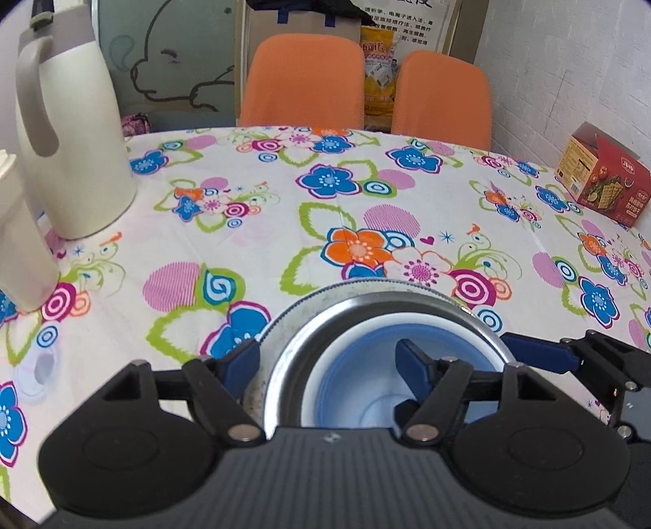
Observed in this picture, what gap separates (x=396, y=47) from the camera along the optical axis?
106.7 centimetres

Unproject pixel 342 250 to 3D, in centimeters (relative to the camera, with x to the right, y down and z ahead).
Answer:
(0.6, -2.0, 28.8)

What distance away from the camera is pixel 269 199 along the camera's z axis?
1.081ft

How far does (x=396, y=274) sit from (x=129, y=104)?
1.643 metres

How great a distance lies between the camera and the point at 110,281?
0.226 metres

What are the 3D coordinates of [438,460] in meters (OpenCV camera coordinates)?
(0.021, 0.038, 0.050)

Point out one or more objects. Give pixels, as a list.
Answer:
- speckled plate (281,326)

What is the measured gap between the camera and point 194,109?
4.050 feet

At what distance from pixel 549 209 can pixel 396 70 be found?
40.90 inches

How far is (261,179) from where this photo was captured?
35.8 centimetres

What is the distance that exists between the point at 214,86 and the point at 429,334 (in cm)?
150.8

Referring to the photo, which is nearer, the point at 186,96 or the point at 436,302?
the point at 436,302

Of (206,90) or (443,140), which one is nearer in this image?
(443,140)

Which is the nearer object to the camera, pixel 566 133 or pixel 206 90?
pixel 566 133

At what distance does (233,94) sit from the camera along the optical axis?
121.7 centimetres

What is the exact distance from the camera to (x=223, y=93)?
120.7cm

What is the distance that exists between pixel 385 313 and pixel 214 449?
0.365 ft

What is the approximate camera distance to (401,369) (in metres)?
0.129
